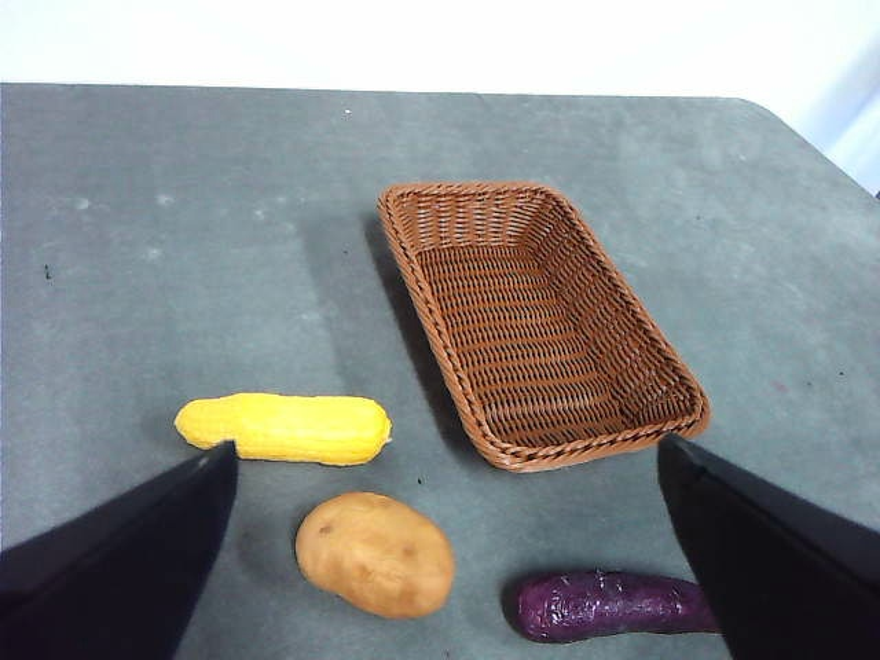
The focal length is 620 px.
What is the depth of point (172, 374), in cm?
45.3
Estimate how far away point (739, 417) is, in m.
0.564
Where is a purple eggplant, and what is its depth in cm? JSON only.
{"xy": [591, 604], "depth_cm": 37.1}
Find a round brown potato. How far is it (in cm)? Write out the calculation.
Location: (367, 549)
Edges: (305, 518), (449, 589)
Size in the image = √((449 − 305)² + (589 − 518)²) = 161 px
Real size ≈ 9.1 cm
Depth = focal length × real size ÷ size in the image = 620 × 9.1 ÷ 161 = 35.0 cm
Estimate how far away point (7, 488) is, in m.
0.373
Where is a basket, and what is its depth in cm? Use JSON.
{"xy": [560, 370], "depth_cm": 54.0}
